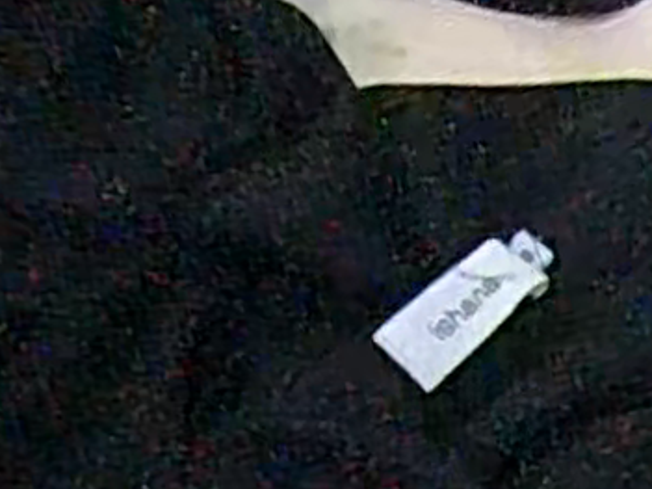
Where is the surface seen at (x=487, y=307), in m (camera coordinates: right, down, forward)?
(0.040, 0.016, 0.341)

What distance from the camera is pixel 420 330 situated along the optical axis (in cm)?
33.6

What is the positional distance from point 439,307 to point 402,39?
0.155 meters

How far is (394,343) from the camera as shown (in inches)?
13.17

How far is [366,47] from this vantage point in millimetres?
467

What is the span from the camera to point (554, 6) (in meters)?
0.477

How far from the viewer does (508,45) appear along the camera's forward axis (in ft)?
1.518

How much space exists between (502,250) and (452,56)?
12.7 cm

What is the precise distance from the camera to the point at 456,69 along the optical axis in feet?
1.499

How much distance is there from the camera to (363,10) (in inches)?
18.82

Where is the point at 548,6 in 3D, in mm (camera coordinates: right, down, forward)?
(77, -83, 478)

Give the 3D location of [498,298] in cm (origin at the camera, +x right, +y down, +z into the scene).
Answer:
(4.3, 1.3, 34.3)

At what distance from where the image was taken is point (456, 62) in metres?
0.459

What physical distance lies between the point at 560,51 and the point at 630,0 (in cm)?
3.8

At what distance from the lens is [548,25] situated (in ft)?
1.542
